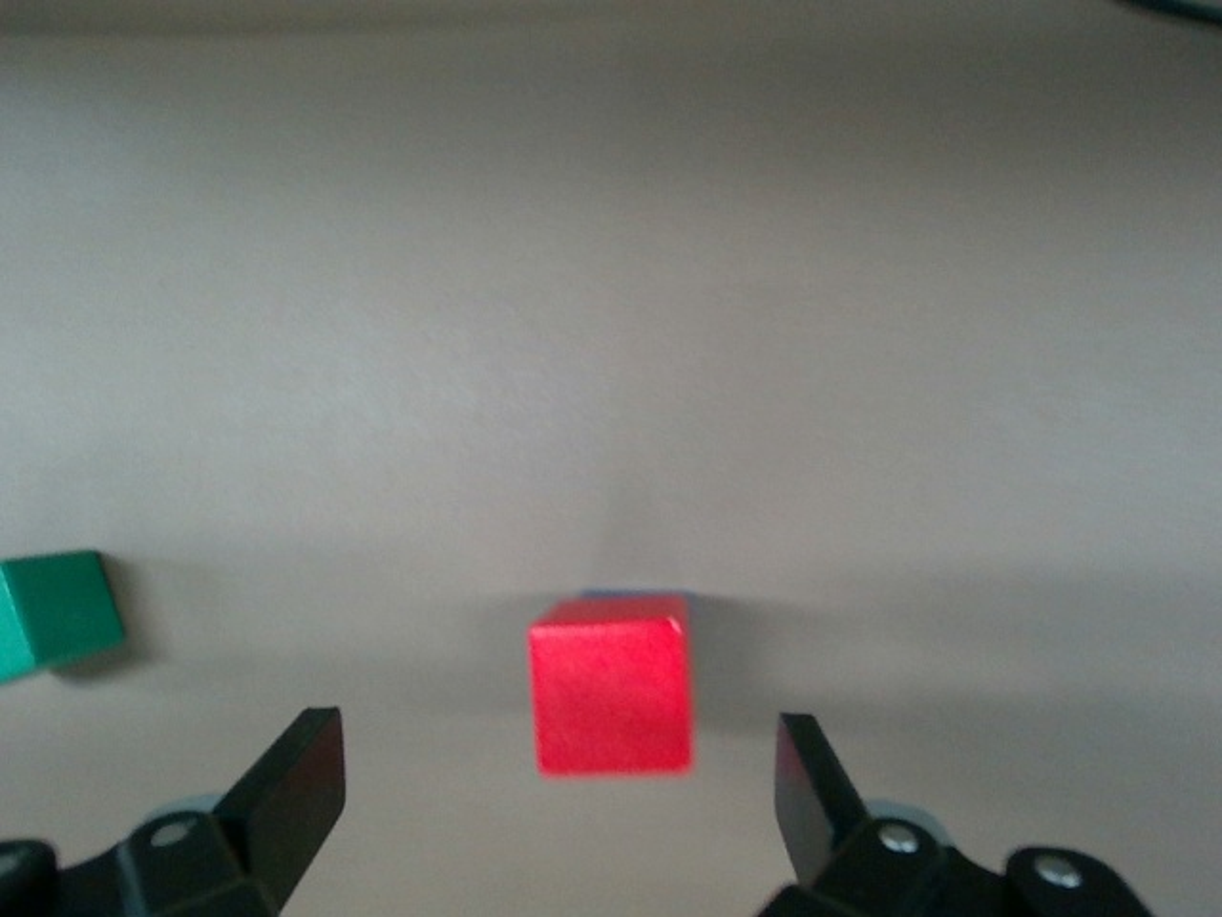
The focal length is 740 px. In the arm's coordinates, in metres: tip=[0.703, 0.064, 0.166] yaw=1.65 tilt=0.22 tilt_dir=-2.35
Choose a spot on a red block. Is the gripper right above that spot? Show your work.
Red block: at (613, 684)
Spot straight below the gripper: (619, 653)
Gap right in the image ≈ -0.002 m
Gap up in the image ≈ -0.011 m
Image right, in the arm's axes = (cos(yaw), sin(yaw)) = (cos(1.65), sin(1.65)) = (-0.079, 0.997)
Image up, in the arm's axes = (-sin(yaw), cos(yaw)) = (-0.997, -0.079)
Move = gap right × image right + gap up × image up = -0.002 × (-0.079, 0.997) + (-0.011) × (-0.997, -0.079) = (0.011, -0.001) m
Target = tip + move = (0.703, 0.064) + (0.011, -0.001) = (0.714, 0.063) m
Length of the move = √(0.011² + (-0.001)²) = 0.011 m
Lined up (within 0.02 m)? 0.011 < 0.02, so yes
